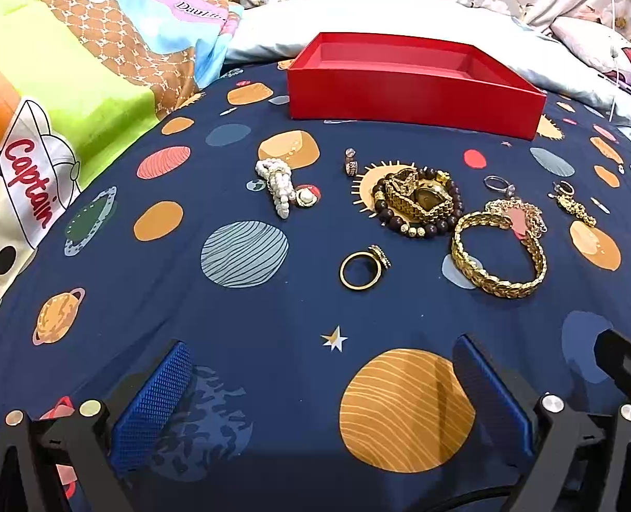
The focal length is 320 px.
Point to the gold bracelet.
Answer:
(499, 254)

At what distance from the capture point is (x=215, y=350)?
131 millimetres

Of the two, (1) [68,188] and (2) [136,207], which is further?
(1) [68,188]

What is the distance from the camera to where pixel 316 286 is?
153 millimetres

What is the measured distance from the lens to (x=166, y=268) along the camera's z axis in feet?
0.532

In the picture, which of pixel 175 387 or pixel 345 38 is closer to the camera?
pixel 175 387

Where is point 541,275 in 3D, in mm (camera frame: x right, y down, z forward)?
(119, 11, 138)

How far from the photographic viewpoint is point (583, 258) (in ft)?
0.501

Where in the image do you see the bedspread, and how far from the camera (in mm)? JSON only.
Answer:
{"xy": [266, 334], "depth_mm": 136}

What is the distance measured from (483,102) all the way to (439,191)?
0.141 meters

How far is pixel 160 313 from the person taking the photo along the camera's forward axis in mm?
143

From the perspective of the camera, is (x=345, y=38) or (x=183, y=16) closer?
(x=345, y=38)

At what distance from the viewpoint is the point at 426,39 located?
1.244 feet

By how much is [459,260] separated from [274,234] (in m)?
0.102

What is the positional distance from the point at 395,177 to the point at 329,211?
0.162ft

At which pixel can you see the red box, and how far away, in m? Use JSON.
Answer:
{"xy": [415, 82], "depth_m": 0.231}

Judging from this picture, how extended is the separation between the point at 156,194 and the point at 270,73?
0.948ft

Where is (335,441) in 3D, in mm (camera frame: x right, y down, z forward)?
(7, 69, 104)

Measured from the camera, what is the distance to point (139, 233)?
0.597ft

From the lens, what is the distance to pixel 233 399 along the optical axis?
116 mm
